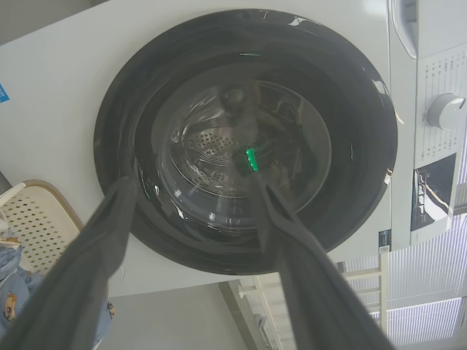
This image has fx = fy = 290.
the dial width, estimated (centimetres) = 6
